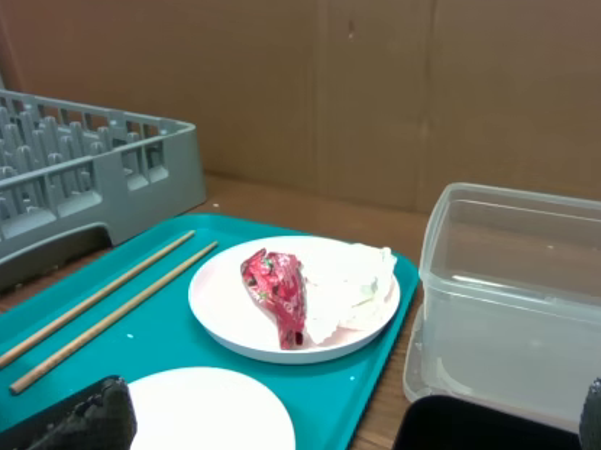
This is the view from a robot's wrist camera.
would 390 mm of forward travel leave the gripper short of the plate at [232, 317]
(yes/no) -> no
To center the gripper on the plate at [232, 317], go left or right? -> left
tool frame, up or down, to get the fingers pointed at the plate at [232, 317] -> down
